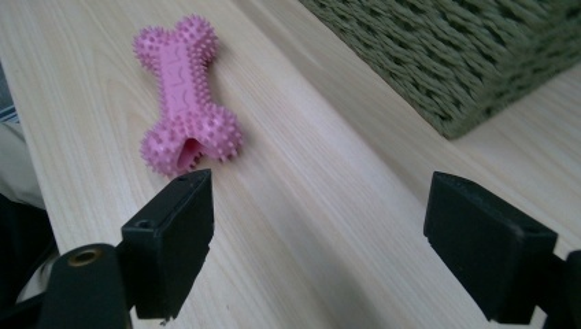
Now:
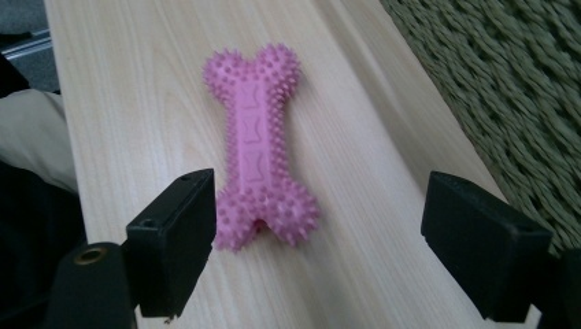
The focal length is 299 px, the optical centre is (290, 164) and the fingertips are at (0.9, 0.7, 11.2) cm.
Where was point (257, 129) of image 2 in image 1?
[180, 75]
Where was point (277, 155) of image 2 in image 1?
[200, 90]
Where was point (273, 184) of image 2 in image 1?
[197, 109]
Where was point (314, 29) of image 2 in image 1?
[228, 10]
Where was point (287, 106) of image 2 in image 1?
[211, 66]
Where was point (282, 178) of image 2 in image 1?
[205, 104]
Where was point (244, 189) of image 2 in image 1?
[173, 117]
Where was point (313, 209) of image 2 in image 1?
[232, 120]
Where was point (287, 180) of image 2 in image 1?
[208, 104]
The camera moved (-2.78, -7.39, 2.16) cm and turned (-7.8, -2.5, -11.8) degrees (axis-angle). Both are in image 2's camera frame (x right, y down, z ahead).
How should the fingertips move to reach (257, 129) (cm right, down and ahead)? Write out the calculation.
Match in image 1: (180, 75)
Lens distortion: small
Corrected for the turn = (180, 75) rotated by (7.8, 2.5, 11.8) degrees = (214, 10)
Disparity in y = 10 - 129 = -119 px
Pixels from centre = 10 - 164 = -154 px
Depth = (focal length · move down - pixels from centre · move ahead) / disparity = (299 · (-7.39) - (-154) · 2.16) / (-119) = (-2209.61 - (-332.64)) / (-119) = -1876.97 / (-119) = 15.8 cm
Right of the camera = (x - centre x) · depth / focal length = (257 - 290) · 15.8 / 299 = -1.7 cm
Down from the camera = (y - centre y) · depth / focal length = (129 - 164) · 15.8 / 299 = -1.8 cm
From the fingertips = (right, down, depth) - fingertips = (-1.7, -1.8, 15.8) - (0.9, 0.7, 11.2) = (-2.6, -2.5, 4.6) cm
Would closing now pinch that exact spot? no
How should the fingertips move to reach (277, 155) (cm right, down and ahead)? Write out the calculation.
Match in image 1: (200, 90)
Lens distortion: small
Corrected for the turn = (200, 90) rotated by (7.8, 2.5, 11.8) degrees = (232, 30)
Disparity in y = 30 - 155 = -125 px
Pixels from centre = 30 - 164 = -134 px
Depth = (focal length · move down - pixels from centre · move ahead) / disparity = (299 · (-7.39) - (-134) · 2.16) / (-125) = (-2209.61 - (-289.44)) / (-125) = -1920.17 / (-125) = 15.4 cm
Right of the camera = (x - centre x) · depth / focal length = (277 - 290) · 15.4 / 299 = -0.7 cm
Down from the camera = (y - centre y) · depth / focal length = (155 - 164) · 15.4 / 299 = -0.5 cm
From the fingertips = (right, down, depth) - fingertips = (-0.7, -0.5, 15.4) - (0.9, 0.7, 11.2) = (-1.6, -1.2, 4.2) cm
Would closing now pinch that exact spot? no
